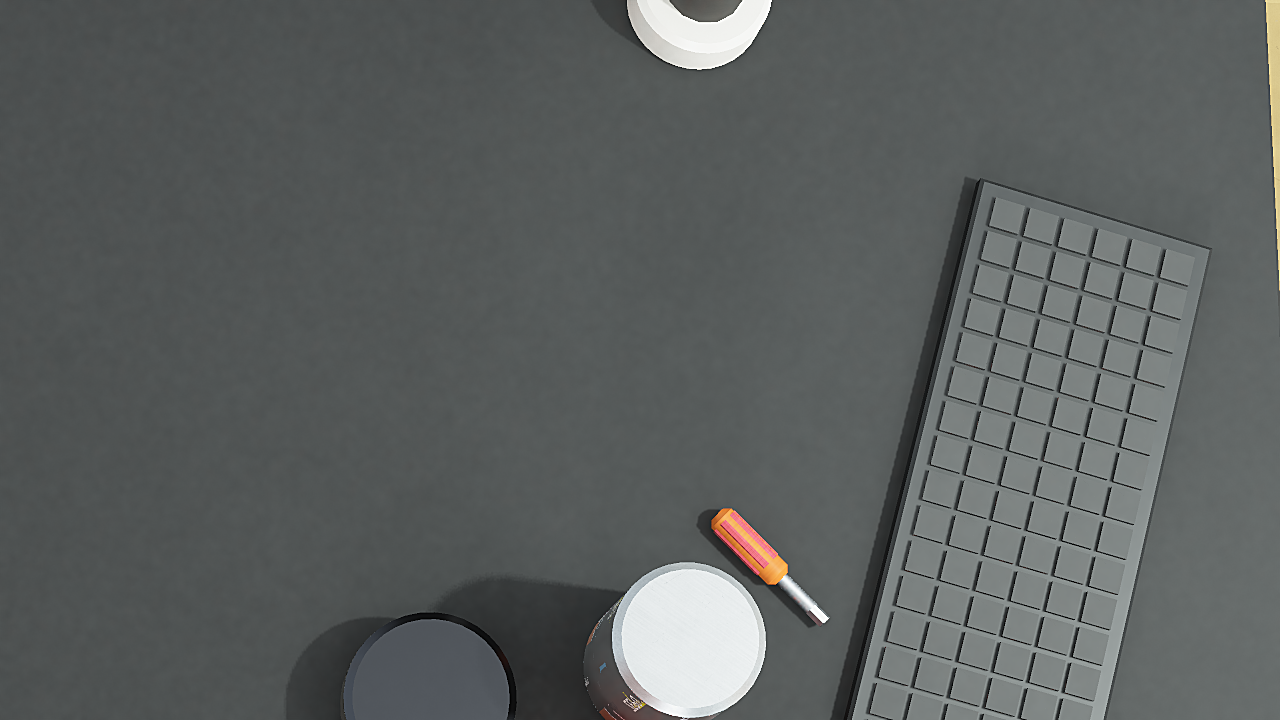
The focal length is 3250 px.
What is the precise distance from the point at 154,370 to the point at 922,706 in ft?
1.387

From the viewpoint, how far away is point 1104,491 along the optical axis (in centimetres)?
168.1

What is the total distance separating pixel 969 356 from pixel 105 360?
443 mm

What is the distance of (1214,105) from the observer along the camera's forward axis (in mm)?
1757

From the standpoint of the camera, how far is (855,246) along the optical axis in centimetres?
170.9

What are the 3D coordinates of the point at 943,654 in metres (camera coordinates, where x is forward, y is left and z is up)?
(1.649, -0.154, -0.149)

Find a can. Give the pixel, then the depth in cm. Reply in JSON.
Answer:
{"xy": [675, 647], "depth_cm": 153.4}

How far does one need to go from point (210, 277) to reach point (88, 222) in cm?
6.8

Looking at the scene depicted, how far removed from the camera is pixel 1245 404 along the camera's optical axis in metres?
1.722

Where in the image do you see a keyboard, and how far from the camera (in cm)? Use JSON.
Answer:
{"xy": [1031, 467], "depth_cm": 167.8}

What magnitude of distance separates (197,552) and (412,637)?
0.120 m

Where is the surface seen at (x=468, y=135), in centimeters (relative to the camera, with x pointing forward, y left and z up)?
(169.0, 8.9, 11.7)

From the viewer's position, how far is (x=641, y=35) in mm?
1706

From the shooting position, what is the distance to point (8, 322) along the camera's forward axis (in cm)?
163.2

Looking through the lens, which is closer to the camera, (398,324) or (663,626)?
(663,626)

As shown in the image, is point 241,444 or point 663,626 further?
point 241,444

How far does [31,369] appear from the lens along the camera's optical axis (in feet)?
5.344

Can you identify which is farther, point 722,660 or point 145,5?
point 145,5

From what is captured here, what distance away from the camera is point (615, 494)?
1.660m
